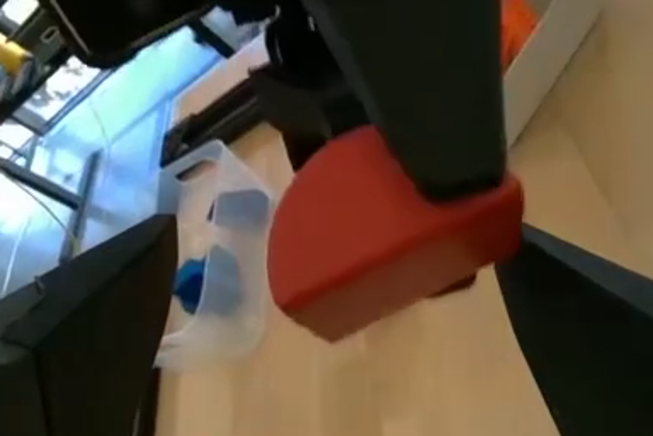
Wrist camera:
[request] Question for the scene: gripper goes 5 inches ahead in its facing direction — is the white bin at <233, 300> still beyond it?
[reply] Yep
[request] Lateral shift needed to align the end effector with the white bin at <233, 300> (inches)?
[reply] Left: 2.1 inches
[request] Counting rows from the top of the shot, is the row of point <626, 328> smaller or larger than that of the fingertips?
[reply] Larger
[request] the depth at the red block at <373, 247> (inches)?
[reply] 3.4 inches
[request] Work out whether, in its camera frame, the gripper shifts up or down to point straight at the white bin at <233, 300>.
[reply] Down
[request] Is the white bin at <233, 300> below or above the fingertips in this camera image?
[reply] Below
